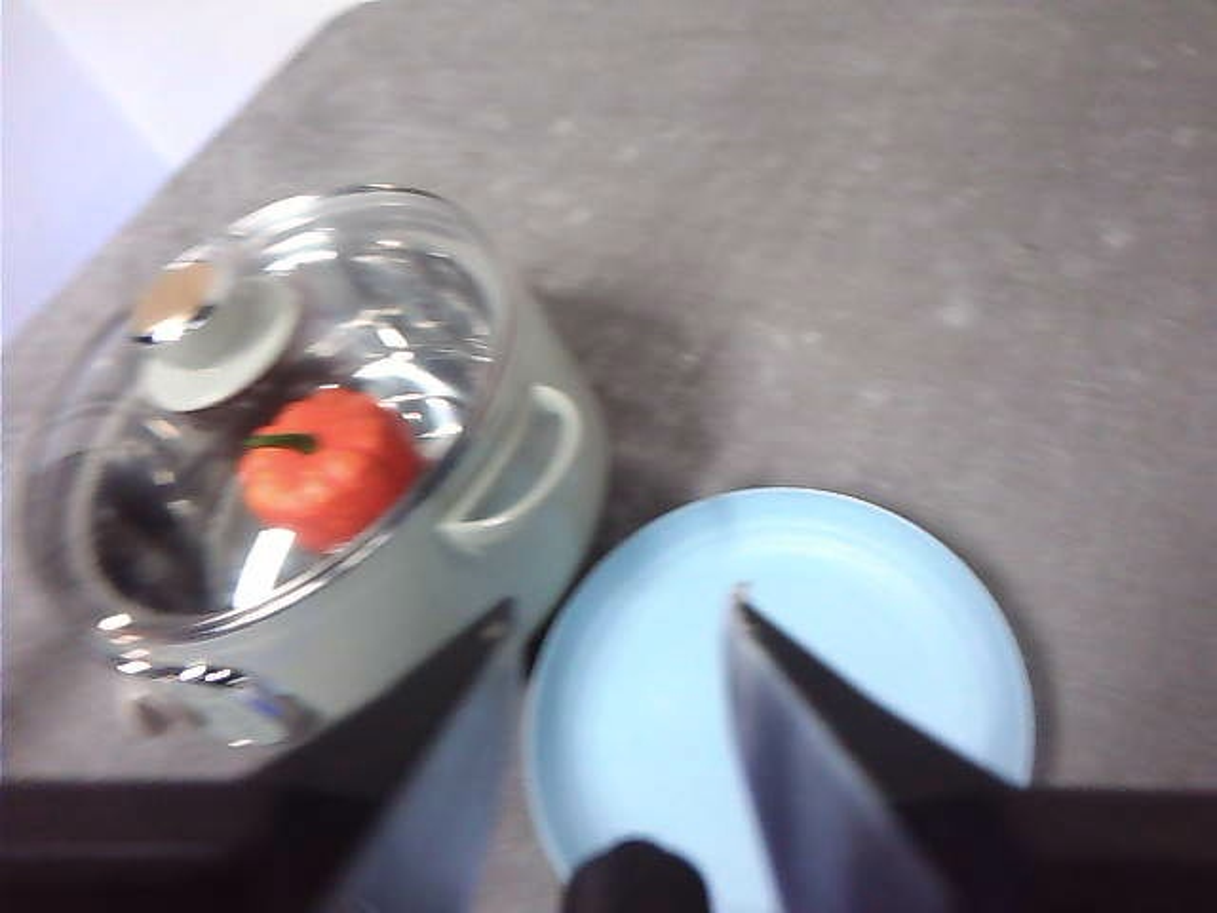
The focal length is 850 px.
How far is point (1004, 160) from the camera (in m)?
0.49
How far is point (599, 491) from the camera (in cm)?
41.5
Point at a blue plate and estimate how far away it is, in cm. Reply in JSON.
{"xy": [866, 605], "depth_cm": 37.3}
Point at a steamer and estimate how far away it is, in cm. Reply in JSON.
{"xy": [474, 533], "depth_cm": 31.9}
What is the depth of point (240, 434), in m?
0.45
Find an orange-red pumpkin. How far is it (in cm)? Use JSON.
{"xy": [326, 465], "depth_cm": 39.0}
